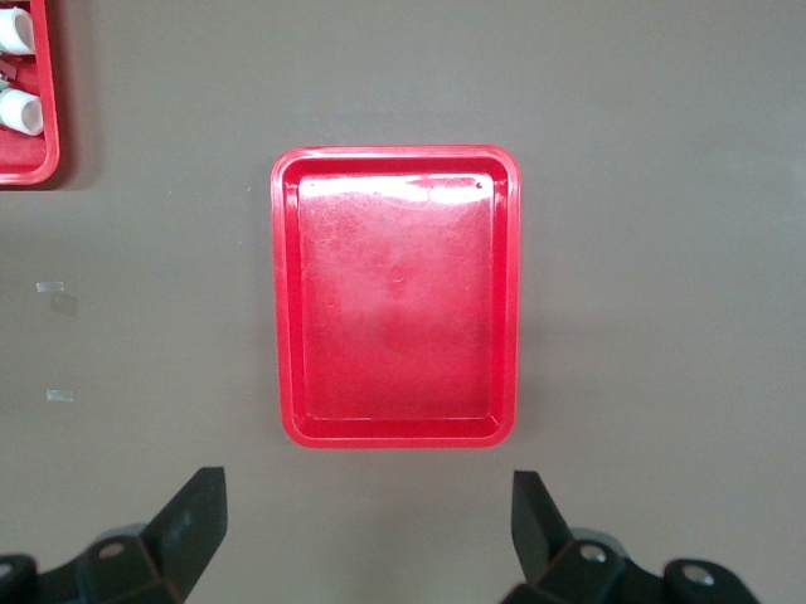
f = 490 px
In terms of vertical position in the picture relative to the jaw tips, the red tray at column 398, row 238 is further up.
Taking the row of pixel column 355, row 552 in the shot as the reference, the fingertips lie above it.
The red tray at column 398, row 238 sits 41 centimetres from the gripper's fingertips.
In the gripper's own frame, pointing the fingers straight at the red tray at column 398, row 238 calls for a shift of 1 centimetre right and 9 centimetres up.
